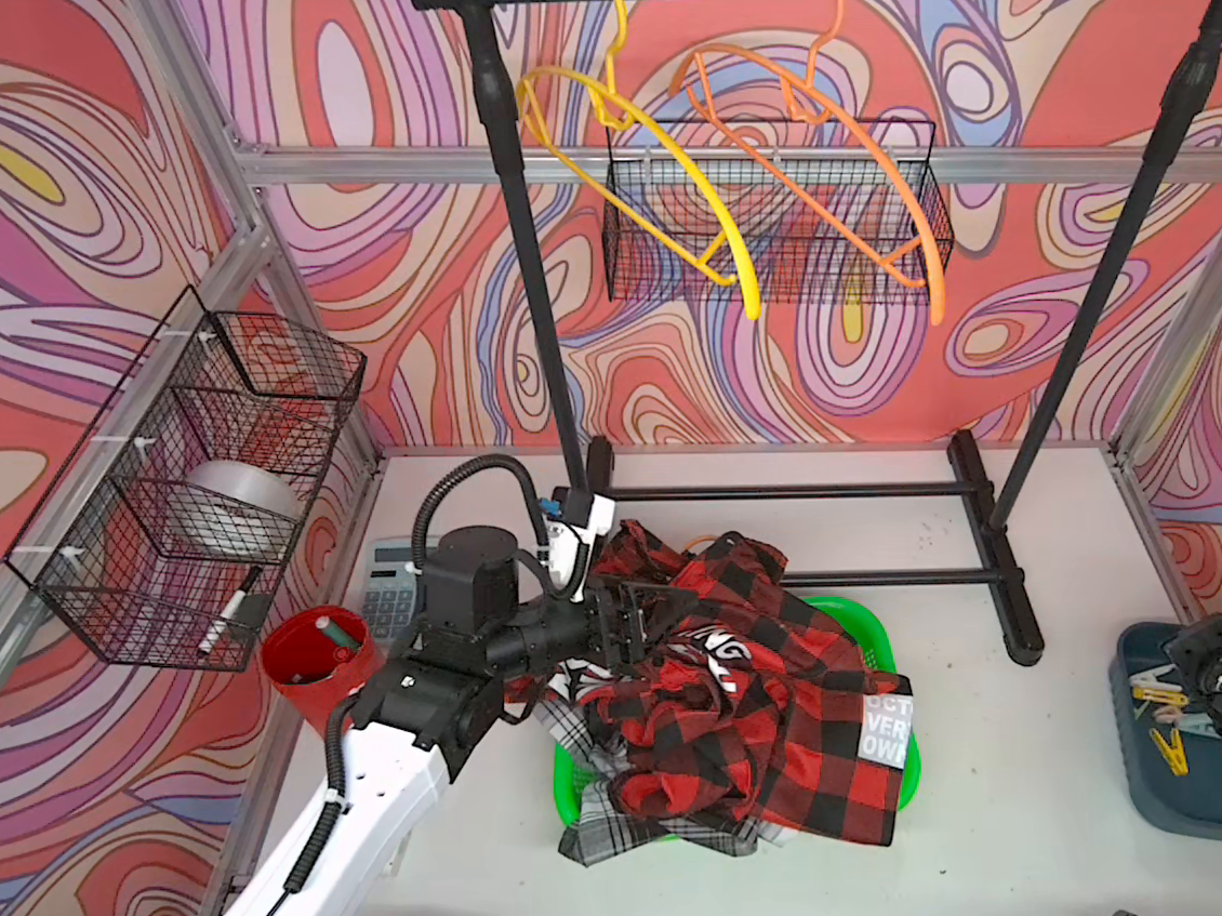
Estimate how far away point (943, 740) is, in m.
0.96
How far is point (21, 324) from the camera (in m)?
0.65
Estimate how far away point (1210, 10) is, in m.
0.61
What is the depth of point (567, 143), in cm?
91.5
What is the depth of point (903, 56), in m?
0.85
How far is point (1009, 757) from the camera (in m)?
0.94
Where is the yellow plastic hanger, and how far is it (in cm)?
(587, 131), 90.9 cm
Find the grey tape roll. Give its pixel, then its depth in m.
(249, 509), 0.714 m
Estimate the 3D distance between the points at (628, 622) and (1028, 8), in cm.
74.8
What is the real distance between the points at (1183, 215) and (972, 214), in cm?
25.8
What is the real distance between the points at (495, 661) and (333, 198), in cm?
66.6
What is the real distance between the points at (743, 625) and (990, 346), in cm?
61.8
